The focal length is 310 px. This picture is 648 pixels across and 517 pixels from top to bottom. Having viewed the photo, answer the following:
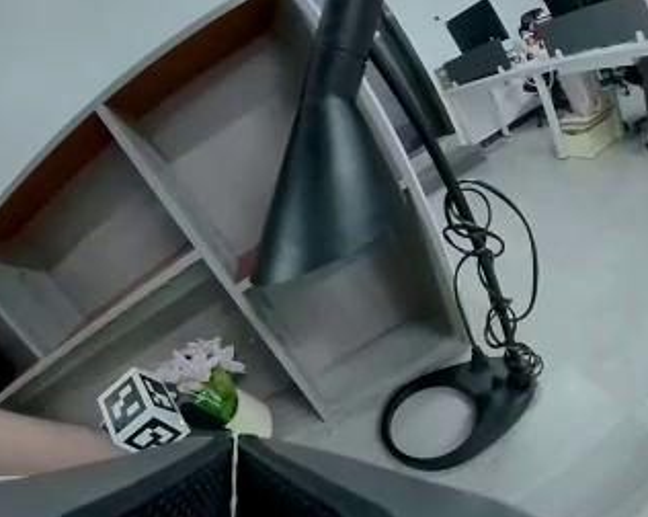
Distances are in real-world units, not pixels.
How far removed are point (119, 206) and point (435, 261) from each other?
48.5 centimetres

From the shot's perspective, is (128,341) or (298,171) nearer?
(298,171)

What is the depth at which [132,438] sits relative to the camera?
255 millimetres

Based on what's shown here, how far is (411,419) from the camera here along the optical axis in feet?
1.340

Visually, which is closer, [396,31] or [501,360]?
[501,360]

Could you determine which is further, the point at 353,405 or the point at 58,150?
the point at 353,405

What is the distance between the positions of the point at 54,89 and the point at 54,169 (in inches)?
6.95

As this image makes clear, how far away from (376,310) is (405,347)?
0.279 feet

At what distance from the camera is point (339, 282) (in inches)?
21.59

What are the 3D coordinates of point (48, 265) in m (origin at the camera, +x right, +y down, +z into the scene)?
(-0.480, 0.003, 0.409)

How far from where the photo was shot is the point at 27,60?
0.323 metres

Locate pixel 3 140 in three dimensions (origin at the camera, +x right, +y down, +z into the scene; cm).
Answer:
(-53.4, -22.8, 34.2)

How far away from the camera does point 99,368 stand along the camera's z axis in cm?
48.0

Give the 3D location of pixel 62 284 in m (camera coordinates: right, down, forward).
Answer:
(-0.460, 0.039, 0.424)

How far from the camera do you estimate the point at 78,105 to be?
1.210 ft

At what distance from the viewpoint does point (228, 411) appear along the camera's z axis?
1.411ft

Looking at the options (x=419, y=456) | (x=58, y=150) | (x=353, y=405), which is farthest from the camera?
(x=353, y=405)

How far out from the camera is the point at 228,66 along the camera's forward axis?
412mm

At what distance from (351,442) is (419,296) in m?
0.288

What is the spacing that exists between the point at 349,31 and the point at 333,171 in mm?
108

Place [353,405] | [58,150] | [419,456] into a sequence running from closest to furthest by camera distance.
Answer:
[58,150]
[419,456]
[353,405]

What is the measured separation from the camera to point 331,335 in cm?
57.4

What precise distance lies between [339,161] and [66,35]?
514mm
